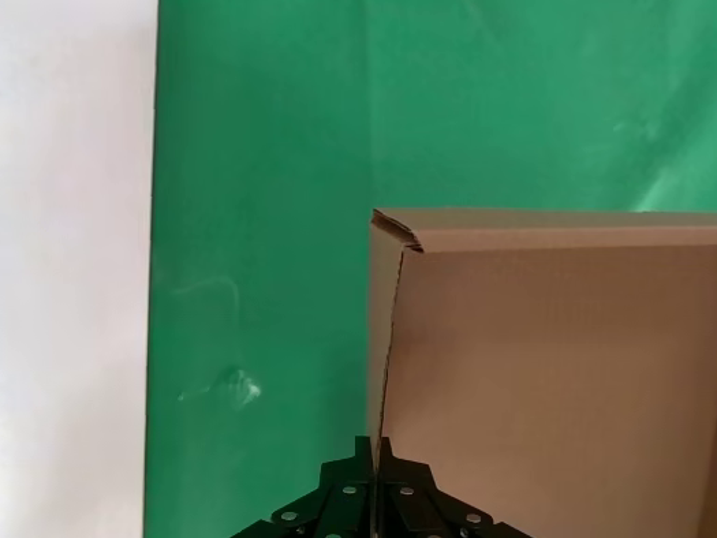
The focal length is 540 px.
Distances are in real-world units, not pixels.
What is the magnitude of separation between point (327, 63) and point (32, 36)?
0.151 meters

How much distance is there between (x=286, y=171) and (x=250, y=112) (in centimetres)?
3.7

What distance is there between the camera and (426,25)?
1.162 feet

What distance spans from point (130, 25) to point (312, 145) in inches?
4.32

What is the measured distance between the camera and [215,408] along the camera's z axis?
261 mm

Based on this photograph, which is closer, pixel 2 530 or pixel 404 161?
pixel 2 530

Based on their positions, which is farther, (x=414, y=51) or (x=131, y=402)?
(x=414, y=51)

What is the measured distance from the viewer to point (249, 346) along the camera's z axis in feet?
0.895

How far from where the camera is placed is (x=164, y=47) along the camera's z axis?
269 millimetres

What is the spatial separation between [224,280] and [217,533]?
122mm

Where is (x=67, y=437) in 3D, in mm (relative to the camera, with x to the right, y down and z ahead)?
(-127, 74, 232)

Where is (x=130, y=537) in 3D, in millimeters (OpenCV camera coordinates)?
(-103, 121, 240)

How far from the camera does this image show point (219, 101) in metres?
0.281

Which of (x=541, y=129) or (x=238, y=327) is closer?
(x=238, y=327)

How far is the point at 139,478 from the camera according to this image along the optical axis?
24.4 cm

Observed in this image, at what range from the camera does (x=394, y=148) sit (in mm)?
330

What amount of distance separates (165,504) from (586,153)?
371 mm

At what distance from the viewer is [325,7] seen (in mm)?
320

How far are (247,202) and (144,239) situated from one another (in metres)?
0.055

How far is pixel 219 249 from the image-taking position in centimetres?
27.0

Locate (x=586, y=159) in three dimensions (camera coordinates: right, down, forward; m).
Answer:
(0.177, -0.085, 0.412)
